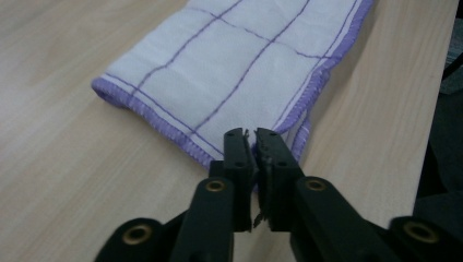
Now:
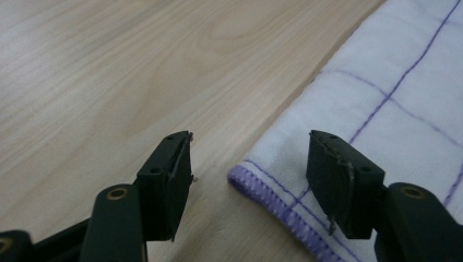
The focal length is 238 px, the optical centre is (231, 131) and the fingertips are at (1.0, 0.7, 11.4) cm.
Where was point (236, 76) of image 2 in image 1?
[118, 34]
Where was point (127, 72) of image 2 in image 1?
[32, 45]
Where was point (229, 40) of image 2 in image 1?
[116, 12]
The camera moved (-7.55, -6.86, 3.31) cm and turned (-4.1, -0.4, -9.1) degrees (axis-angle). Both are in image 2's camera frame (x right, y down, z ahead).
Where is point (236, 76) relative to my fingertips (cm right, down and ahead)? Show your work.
Match in image 1: (118, 34)
Lens distortion: small
Without the rotation = (118, 34) rotated by (4.1, 0.4, 9.1) degrees = (135, -3)
Shift in x = 135 - 236 = -101 px
Pixels from centre = 135 - 231 = -96 px
Depth = (focal length * move right - pixels from centre * move ahead) / shift = (238 * (-7.55) - (-96) * 3.31) / (-101) = (-1796.9 - (-317.76)) / (-101) = -1479.14 / (-101) = 14.6 cm
Right of the camera = (x - centre x) * depth / focal length = (236 - 231) * 14.6 / 238 = 0.3 cm
Down from the camera = (y - centre y) * depth / focal length = (76 - 131) * 14.6 / 238 = -3.4 cm
From the fingertips = (right, down, depth) - fingertips = (0.3, -3.4, 14.6) - (1.0, 0.7, 11.4) = (-0.7, -4.1, 3.2) cm
Between the fingers? no
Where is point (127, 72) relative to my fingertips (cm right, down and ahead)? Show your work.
Match in image 1: (32, 45)
Lens distortion: small
Without the rotation = (32, 45) rotated by (4.1, 0.4, 9.1) degrees = (46, -6)
Shift in x = 46 - 127 = -81 px
Pixels from centre = 46 - 231 = -185 px
Depth = (focal length * move right - pixels from centre * move ahead) / shift = (238 * (-7.55) - (-185) * 3.31) / (-81) = (-1796.9 - (-612.35)) / (-81) = -1184.55 / (-81) = 14.6 cm
Right of the camera = (x - centre x) * depth / focal length = (127 - 231) * 14.6 / 238 = -6.4 cm
Down from the camera = (y - centre y) * depth / focal length = (72 - 131) * 14.6 / 238 = -3.6 cm
From the fingertips = (right, down, depth) - fingertips = (-6.4, -3.6, 14.6) - (1.0, 0.7, 11.4) = (-7.4, -4.3, 3.2) cm
Between the fingers? no
